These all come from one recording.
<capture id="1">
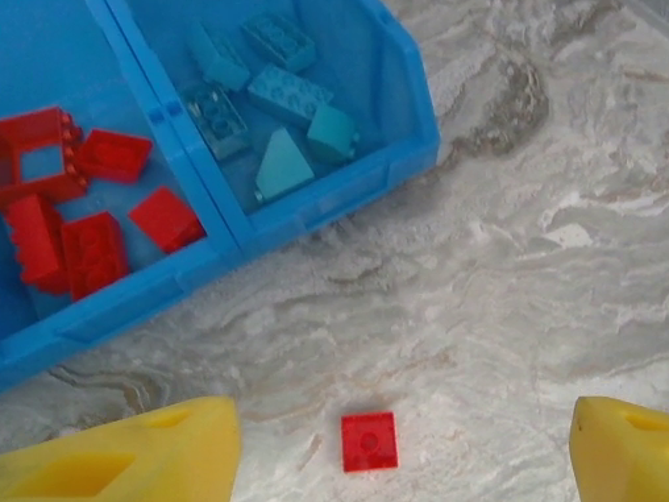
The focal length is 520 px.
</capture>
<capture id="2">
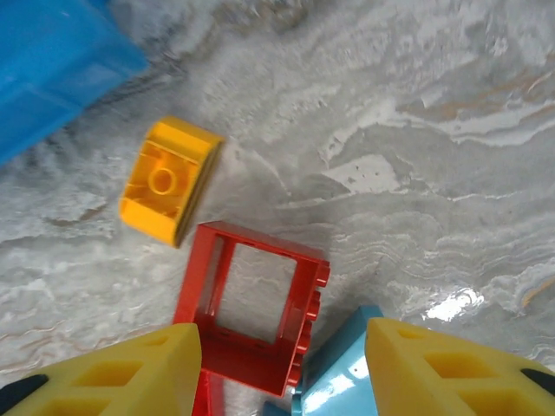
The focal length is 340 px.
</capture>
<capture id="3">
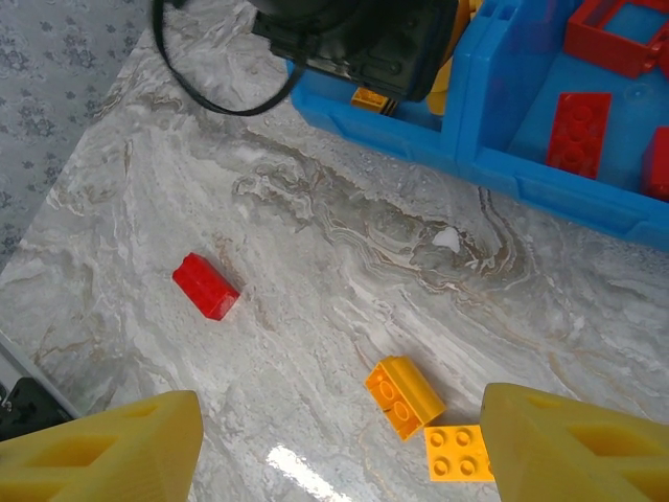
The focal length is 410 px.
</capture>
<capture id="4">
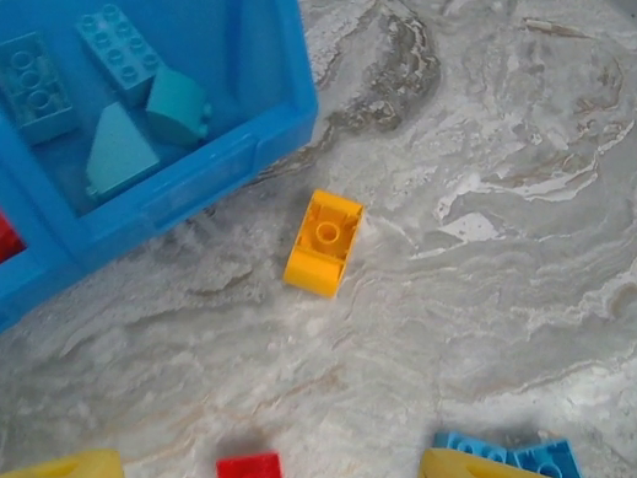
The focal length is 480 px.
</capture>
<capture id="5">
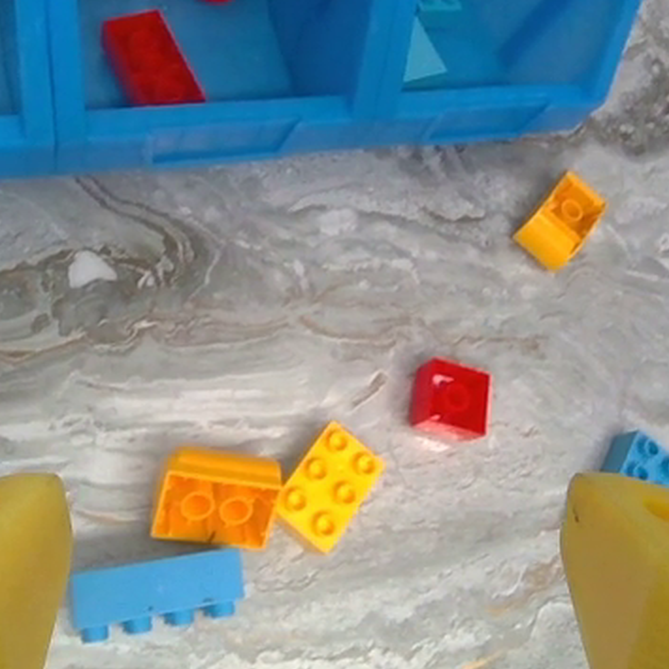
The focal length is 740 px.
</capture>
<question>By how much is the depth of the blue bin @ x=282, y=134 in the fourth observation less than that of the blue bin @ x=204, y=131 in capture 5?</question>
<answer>8 centimeters</answer>
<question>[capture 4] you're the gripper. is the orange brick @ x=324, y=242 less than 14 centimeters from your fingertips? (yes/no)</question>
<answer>no</answer>
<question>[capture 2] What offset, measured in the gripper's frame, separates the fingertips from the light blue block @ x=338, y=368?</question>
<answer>2 centimeters right, 5 centimeters down and 3 centimeters forward</answer>
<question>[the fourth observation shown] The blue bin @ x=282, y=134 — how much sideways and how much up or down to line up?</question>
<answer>1 centimeter right and 4 centimeters up</answer>
